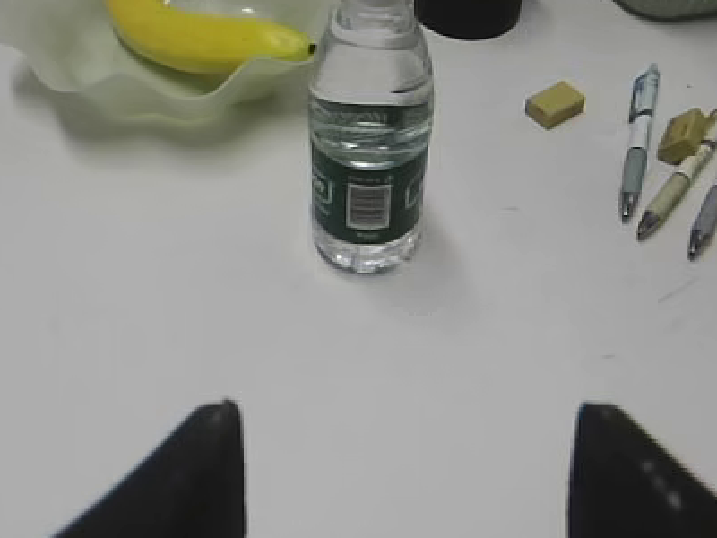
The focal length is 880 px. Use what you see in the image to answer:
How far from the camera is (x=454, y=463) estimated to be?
1.265ft

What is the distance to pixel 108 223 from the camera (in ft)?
1.552

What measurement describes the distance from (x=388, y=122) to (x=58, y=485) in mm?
205

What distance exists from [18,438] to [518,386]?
22.2 cm

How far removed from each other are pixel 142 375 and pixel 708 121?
0.365m

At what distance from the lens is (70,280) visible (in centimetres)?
44.7

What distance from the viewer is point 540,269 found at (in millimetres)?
459

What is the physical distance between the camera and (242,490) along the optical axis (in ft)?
0.394

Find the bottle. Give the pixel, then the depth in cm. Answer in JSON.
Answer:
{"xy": [373, 137], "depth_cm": 38.0}

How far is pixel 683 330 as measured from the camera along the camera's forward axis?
43.5cm

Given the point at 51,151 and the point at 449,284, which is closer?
the point at 449,284

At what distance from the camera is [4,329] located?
0.427 m

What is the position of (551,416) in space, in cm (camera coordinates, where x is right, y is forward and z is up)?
(8.8, 40.2, -6.7)

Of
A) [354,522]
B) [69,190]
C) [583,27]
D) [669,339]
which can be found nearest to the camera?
[354,522]

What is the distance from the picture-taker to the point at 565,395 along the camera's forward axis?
0.410 m

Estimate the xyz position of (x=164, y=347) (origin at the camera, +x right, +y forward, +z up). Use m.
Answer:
(-0.092, 0.422, -0.037)

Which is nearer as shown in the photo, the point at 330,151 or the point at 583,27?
the point at 330,151

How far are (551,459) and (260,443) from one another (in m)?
0.127
